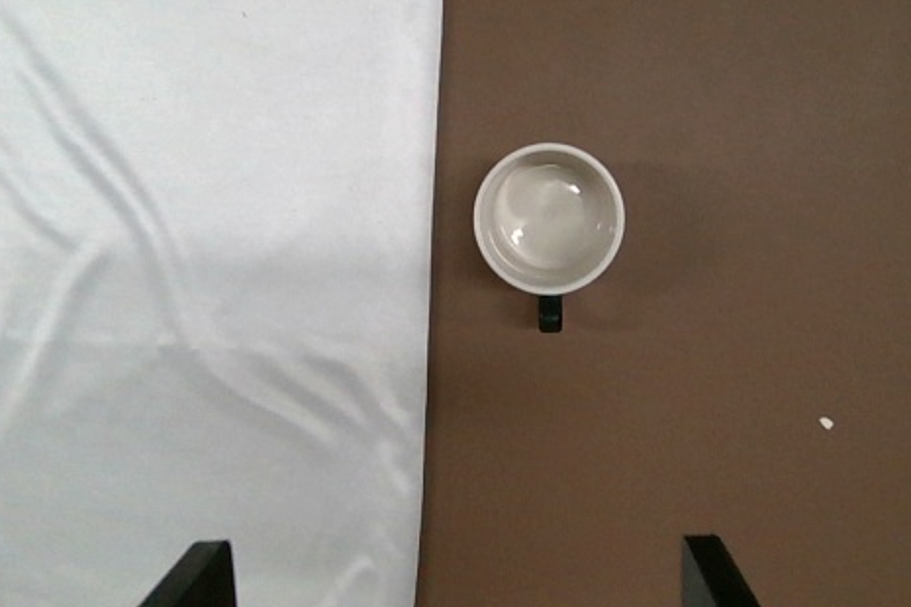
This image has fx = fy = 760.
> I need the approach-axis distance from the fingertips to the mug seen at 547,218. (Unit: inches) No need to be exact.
16 in
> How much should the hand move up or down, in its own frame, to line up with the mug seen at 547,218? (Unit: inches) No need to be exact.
up by 2 in
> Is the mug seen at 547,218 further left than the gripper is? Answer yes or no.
no
